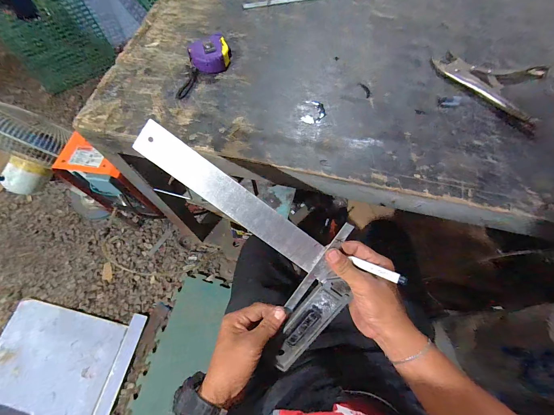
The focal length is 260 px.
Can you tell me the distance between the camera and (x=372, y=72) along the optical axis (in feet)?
1.66

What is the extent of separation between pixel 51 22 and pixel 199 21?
143.9 centimetres

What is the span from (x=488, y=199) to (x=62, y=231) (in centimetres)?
155.5

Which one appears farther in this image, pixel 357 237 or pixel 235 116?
pixel 357 237

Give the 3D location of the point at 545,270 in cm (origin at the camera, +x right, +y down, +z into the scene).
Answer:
(75.8, 17.8, 73.7)

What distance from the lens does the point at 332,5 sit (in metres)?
0.59

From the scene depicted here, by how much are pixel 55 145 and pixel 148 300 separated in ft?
2.16

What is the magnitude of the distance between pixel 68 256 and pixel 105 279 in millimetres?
218

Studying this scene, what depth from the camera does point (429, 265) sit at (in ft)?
3.47

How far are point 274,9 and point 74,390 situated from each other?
1.38 metres

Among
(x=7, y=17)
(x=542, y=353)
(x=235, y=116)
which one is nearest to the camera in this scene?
(x=235, y=116)

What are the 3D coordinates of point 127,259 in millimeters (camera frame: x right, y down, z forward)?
(-657, 228, 1150)

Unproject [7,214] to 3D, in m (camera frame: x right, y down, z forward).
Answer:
(-1.277, 0.032, 1.239)

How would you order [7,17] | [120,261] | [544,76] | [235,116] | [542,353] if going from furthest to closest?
[7,17], [120,261], [542,353], [544,76], [235,116]

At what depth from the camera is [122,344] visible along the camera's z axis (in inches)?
39.73

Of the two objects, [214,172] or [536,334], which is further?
[536,334]

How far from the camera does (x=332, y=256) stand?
1.109ft

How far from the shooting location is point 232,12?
569 mm

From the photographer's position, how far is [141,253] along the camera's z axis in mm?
1158

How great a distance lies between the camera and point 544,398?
0.60m

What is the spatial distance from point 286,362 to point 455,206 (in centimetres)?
35.4

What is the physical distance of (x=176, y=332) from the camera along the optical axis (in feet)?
3.32

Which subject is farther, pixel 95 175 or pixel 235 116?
pixel 95 175
